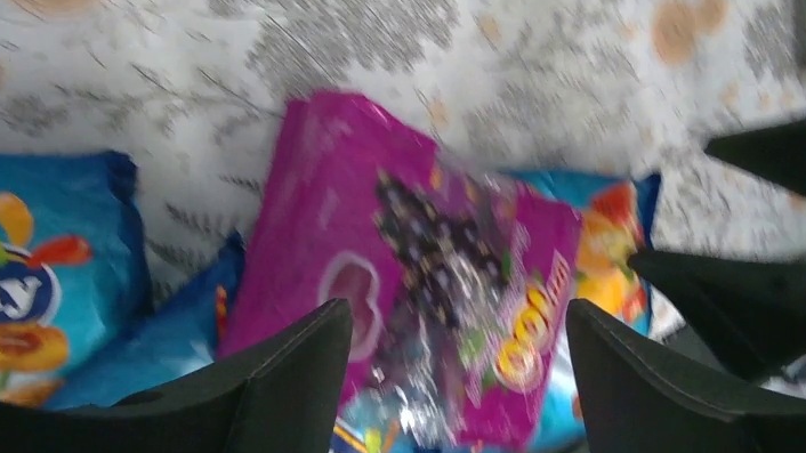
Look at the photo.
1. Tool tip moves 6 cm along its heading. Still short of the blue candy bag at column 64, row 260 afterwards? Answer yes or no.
No.
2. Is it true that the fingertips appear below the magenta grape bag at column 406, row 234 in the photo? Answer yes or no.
Yes.
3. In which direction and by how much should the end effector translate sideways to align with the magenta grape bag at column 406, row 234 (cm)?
2.4 cm to the left.
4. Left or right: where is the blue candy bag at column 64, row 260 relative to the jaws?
Should be left.
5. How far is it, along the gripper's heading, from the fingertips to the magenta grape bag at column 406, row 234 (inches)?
2.1 in more.
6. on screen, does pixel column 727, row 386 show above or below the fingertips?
Pixel column 727, row 386 appears below the fingertips in the image.
